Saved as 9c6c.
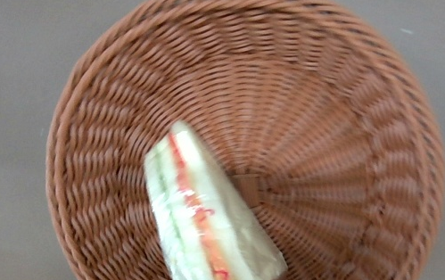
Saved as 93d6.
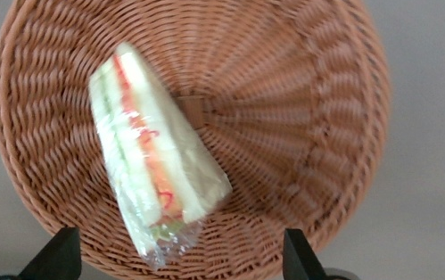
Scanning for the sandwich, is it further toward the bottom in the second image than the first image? no
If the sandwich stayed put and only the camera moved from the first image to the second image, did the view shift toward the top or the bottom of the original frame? the bottom
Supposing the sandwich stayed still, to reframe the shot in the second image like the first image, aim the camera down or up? up
